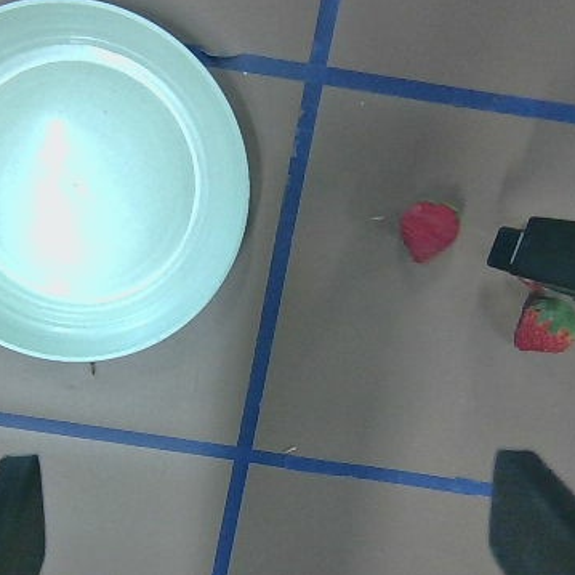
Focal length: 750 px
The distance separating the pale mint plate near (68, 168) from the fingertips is 29.5 centimeters.
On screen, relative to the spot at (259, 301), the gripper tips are lower.
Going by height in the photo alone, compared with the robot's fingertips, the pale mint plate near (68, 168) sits higher.
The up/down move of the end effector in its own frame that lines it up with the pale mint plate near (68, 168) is 4.9 centimeters up.
